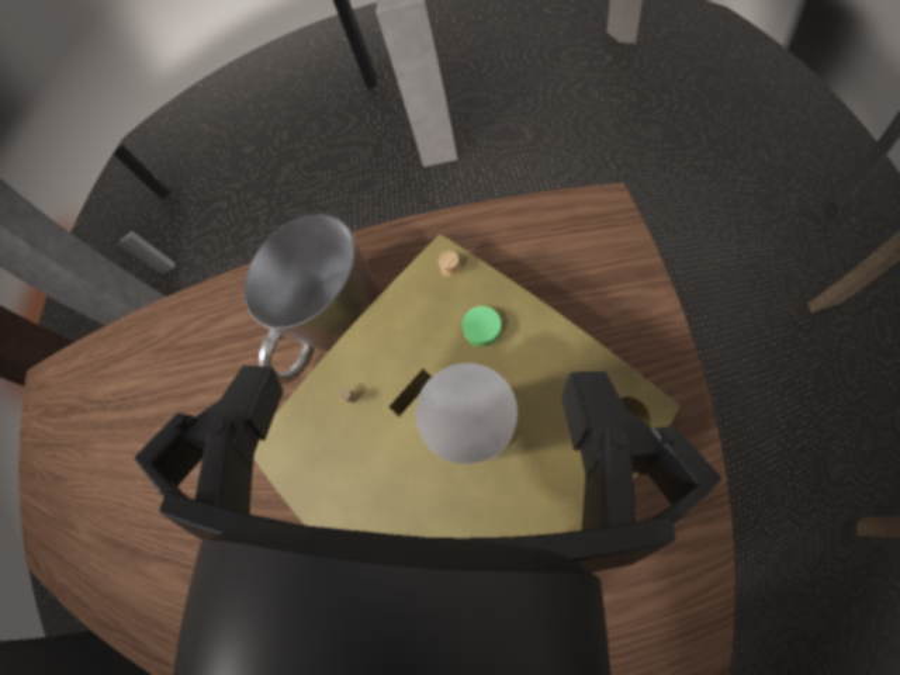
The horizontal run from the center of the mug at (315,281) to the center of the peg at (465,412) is 16.1 cm.
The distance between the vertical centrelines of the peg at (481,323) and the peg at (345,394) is 8.8 cm.
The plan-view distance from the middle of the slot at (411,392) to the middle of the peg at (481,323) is 5.6 cm.
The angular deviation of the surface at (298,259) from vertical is 7 deg.
